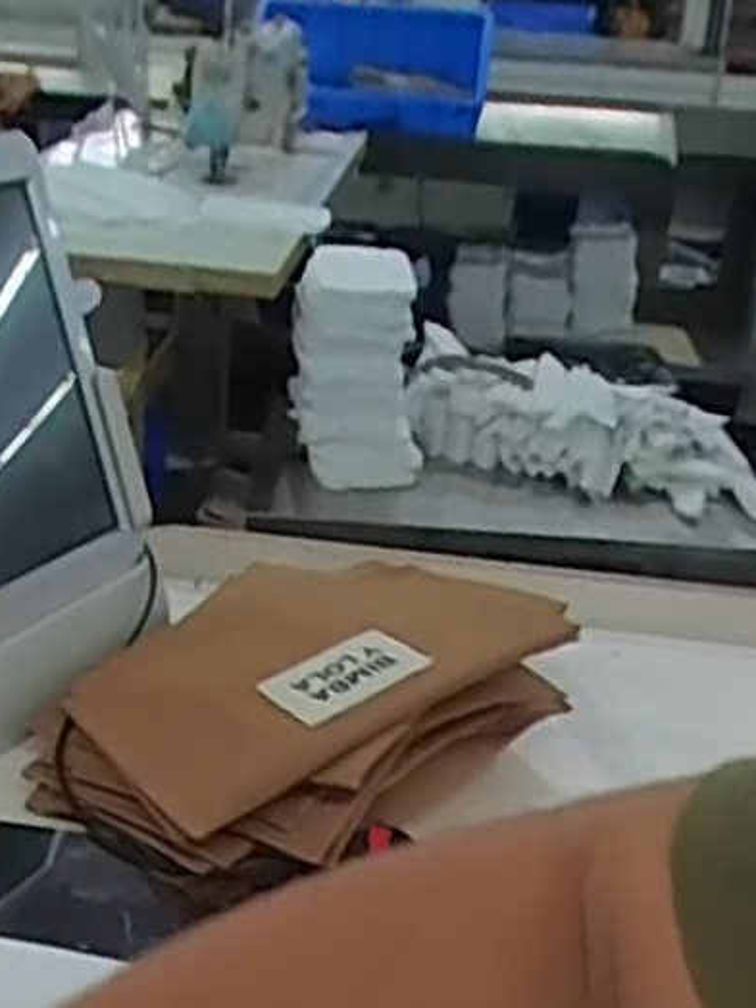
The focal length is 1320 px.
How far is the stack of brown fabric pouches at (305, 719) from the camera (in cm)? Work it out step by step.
Opposite edges: (29, 806), (577, 628)
True size ≈ 23.8 cm
Apparent size = √((577 - 29)² + (806 - 628)²) = 576 px
Distance = focal length × true size / apparent size = 1320 × 23.8 / 576 = 54.5 cm
